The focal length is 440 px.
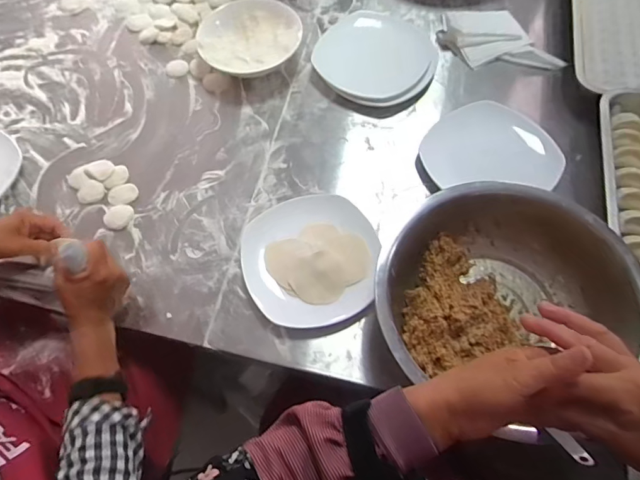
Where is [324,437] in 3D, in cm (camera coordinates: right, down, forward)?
(0.3, 15.5, 34.2)

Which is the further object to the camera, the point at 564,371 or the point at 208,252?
the point at 208,252

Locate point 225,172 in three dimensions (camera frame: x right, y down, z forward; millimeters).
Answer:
(-144, -102, 658)

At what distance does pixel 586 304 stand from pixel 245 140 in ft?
1.695

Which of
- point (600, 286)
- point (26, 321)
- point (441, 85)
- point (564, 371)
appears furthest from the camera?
point (441, 85)

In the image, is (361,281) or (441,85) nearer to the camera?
(361,281)

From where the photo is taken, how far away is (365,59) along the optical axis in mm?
669

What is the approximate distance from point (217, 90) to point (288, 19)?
172mm

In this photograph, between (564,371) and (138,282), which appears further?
(138,282)

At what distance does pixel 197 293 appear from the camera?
580mm

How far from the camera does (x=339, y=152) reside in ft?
2.212

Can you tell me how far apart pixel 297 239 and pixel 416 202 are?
7.11 inches

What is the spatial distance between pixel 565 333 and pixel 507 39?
0.573 m

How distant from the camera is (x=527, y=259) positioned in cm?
57.8

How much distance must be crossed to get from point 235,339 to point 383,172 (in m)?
0.324

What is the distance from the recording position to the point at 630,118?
639mm

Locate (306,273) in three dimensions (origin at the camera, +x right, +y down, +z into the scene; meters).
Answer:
(-0.018, 0.043, 0.569)

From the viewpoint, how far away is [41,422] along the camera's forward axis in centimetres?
50.6

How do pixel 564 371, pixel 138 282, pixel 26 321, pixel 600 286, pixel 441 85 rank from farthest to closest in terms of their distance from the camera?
pixel 441 85 > pixel 26 321 > pixel 138 282 > pixel 600 286 > pixel 564 371

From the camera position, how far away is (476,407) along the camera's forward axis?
340 mm

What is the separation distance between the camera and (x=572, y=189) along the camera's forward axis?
0.637 meters

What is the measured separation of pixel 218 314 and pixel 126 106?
412 mm

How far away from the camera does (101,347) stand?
0.503m
